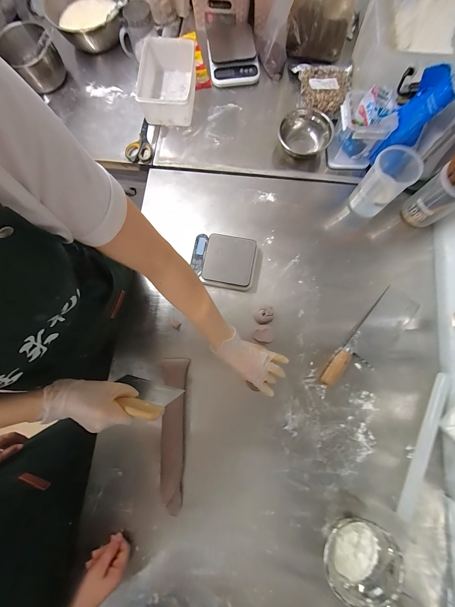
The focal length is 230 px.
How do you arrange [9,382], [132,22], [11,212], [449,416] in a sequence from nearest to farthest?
[11,212] < [9,382] < [449,416] < [132,22]

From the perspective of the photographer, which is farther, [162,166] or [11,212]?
[162,166]

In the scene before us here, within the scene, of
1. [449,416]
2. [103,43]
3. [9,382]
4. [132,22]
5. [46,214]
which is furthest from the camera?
[103,43]

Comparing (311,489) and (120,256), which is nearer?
(120,256)

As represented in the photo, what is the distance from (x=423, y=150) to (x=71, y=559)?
1215mm

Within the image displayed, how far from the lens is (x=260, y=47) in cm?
70.5

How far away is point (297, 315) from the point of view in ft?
1.874

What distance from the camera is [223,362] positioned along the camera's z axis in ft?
1.844

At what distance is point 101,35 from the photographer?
0.683 metres

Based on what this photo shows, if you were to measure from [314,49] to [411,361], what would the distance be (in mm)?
936

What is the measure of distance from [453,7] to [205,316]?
3.111 ft

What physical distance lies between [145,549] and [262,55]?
53.04 inches

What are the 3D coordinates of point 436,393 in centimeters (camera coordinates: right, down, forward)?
(47.6, 20.5, 51.4)

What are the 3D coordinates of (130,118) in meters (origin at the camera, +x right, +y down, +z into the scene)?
(-0.296, -0.565, 0.690)

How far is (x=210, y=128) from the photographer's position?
0.687m

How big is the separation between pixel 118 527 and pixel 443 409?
0.764 m

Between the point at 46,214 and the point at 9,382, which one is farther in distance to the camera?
the point at 9,382

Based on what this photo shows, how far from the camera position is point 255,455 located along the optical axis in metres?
0.522

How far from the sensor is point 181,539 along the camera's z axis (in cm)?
48.8

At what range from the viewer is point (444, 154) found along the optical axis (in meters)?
0.508

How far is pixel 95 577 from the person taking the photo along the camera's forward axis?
0.429 m

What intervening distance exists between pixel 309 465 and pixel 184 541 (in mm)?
316

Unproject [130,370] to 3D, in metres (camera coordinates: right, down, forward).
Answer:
(-0.242, 0.168, 0.563)
